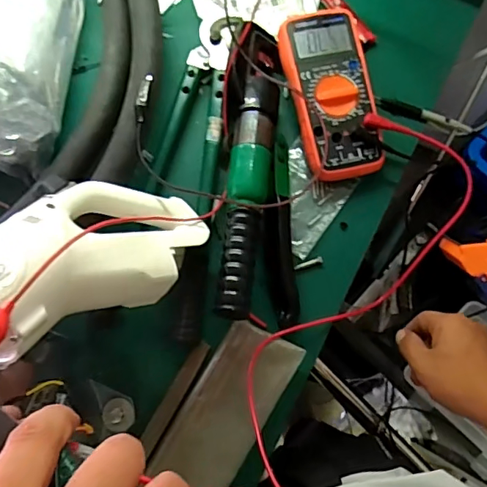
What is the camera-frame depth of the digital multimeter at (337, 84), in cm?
51.0
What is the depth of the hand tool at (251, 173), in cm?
48.5
